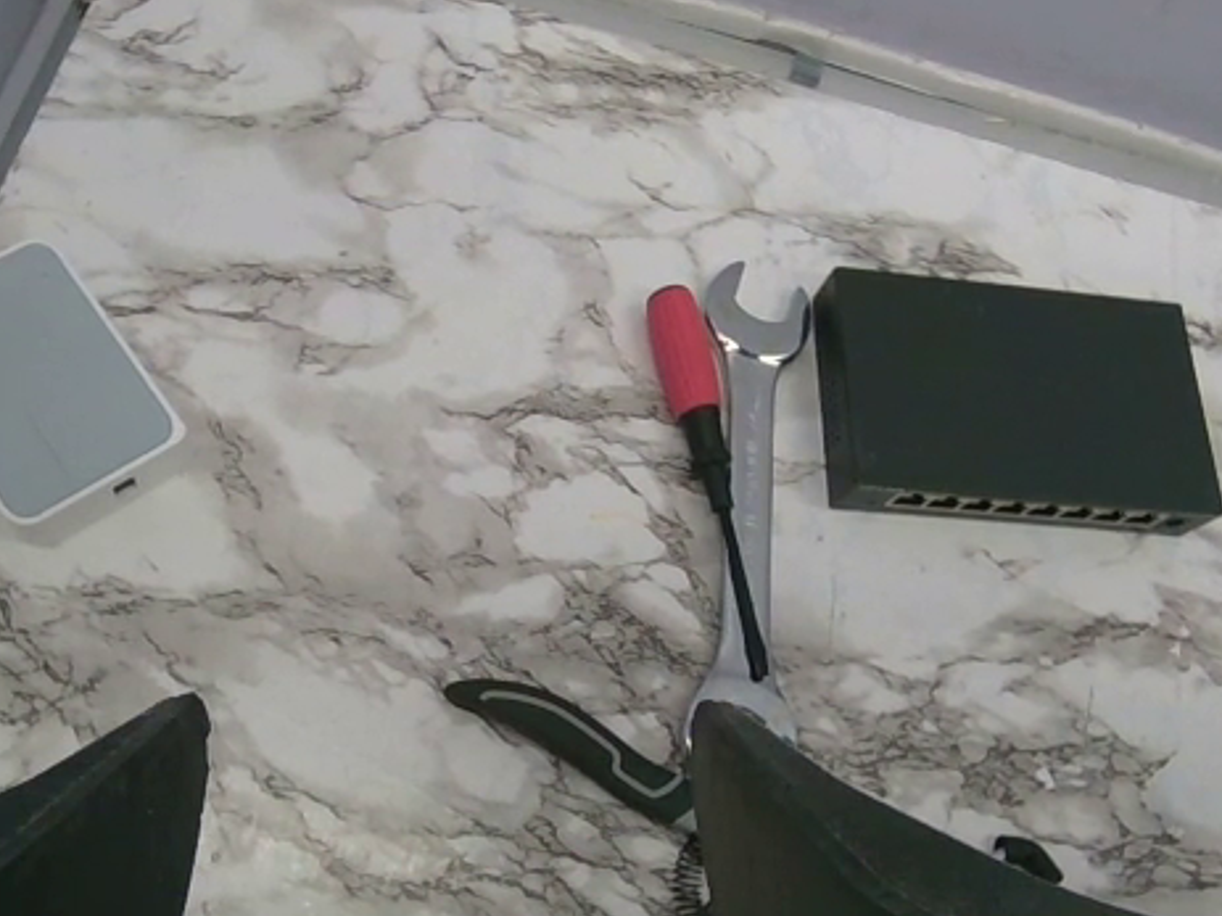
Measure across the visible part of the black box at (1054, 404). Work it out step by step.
True size ≈ 16.0 cm
Opposite edges: (823, 386), (1202, 416)
Apparent size = √((1202 - 823)² + (416 - 386)²) = 380 px
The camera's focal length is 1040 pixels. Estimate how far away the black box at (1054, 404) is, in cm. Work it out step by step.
Distance from the camera = focal length · true size / apparent size = 1040 · 16.0 / 380 = 43.8 cm
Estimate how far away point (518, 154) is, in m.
0.46
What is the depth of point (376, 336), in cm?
41.7
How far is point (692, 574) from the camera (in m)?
0.40
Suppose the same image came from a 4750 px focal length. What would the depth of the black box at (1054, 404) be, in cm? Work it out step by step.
Distance from the camera = focal length · true size / apparent size = 4750 · 16.0 / 380 = 200.0 cm
